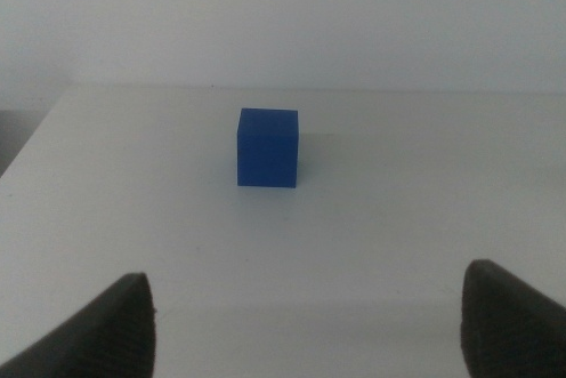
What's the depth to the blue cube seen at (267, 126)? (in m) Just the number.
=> 0.424
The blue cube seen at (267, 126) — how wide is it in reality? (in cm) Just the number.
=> 4.8
